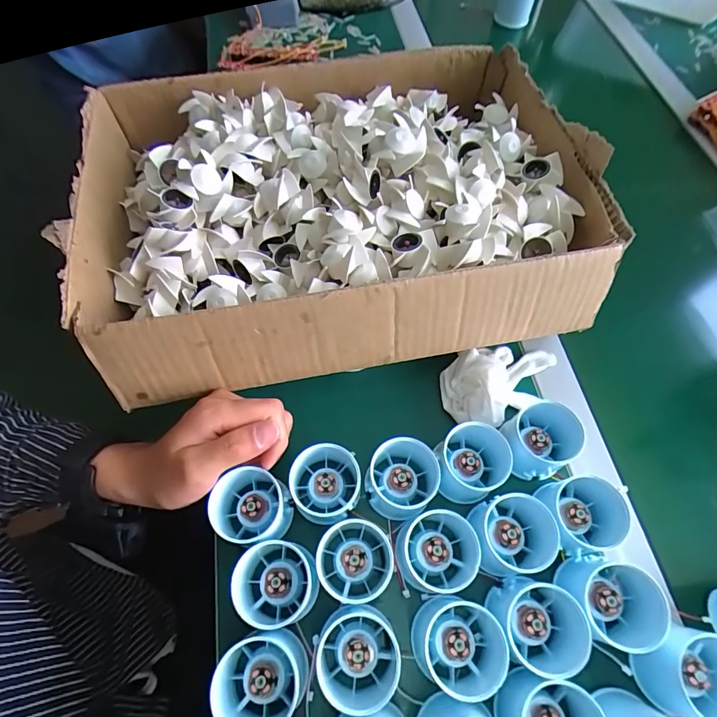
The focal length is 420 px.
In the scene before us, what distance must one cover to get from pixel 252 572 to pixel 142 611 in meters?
0.229

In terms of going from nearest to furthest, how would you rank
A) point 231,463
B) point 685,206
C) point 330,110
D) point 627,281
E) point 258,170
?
point 231,463, point 258,170, point 330,110, point 685,206, point 627,281

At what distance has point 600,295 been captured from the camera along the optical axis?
339 millimetres

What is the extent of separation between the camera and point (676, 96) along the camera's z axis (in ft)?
2.230

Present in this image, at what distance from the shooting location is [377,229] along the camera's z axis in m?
0.335

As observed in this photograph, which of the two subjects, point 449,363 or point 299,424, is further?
point 299,424

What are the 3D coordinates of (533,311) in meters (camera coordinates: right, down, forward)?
(0.141, -0.038, 0.338)

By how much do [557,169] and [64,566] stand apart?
2.086 feet

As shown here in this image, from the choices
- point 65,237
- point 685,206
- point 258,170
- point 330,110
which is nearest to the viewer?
point 65,237

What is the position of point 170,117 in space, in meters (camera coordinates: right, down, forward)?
(-0.198, -0.253, 0.443)

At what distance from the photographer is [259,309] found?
29.0 centimetres

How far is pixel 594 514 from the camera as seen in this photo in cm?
33.2

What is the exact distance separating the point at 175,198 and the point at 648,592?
46.6 cm

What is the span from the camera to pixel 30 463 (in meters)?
0.328

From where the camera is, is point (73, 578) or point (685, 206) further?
point (685, 206)

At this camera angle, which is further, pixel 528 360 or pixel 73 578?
pixel 73 578

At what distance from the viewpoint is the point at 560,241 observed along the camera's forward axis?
337 mm

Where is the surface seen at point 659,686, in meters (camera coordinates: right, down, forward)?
(0.193, 0.211, 0.270)

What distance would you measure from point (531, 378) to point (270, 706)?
0.331m

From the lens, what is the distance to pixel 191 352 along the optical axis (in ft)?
0.990

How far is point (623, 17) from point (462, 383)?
0.795 metres

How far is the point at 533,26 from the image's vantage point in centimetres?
111.2

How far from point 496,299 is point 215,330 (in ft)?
0.680
